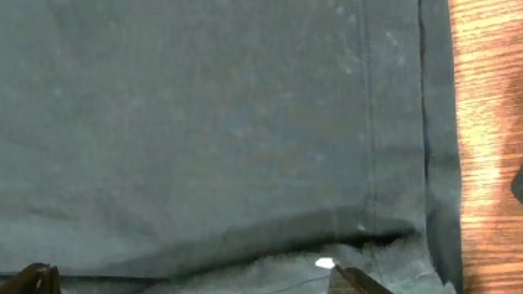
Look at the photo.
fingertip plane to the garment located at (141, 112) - 15 centimeters
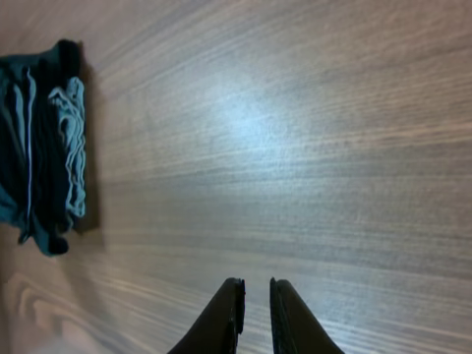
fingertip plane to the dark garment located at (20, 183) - 29 centimeters
